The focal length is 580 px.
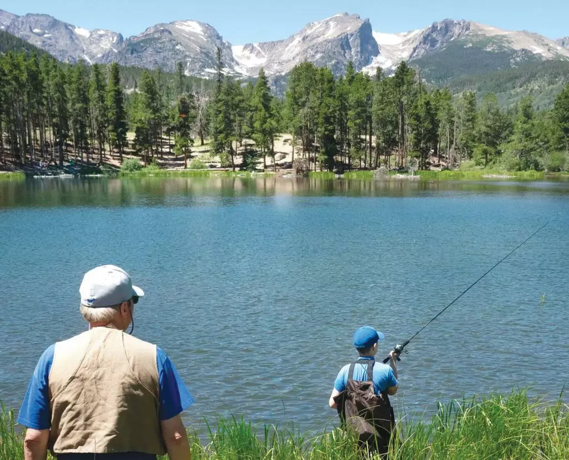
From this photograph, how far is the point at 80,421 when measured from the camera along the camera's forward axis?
11.4 feet

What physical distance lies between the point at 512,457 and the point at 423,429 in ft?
3.01

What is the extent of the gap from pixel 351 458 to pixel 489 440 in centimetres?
154

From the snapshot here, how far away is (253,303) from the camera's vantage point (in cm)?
1619

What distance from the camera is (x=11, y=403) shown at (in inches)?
371

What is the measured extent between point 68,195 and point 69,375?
53.8 meters

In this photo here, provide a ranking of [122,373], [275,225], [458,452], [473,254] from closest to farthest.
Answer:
[122,373] → [458,452] → [473,254] → [275,225]

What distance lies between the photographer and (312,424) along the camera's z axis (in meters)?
8.91

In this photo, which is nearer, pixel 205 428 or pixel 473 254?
pixel 205 428

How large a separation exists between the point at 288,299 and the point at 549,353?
23.3ft

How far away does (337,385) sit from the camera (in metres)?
6.05

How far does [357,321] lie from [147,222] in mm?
23120

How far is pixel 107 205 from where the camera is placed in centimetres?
4538

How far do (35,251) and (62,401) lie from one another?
22.5 m

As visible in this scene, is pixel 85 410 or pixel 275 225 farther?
pixel 275 225

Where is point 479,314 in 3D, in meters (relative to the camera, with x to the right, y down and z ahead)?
(5.03, 2.19, 15.01)

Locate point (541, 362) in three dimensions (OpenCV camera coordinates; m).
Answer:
(5.07, 2.62, 11.48)

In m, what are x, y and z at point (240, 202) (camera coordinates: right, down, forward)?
(-3.69, -2.32, 49.12)

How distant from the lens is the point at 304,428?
28.8 feet

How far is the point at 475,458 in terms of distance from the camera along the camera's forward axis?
568 centimetres

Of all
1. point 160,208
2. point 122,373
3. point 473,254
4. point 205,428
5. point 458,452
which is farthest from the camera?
point 160,208

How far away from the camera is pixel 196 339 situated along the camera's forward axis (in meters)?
12.9
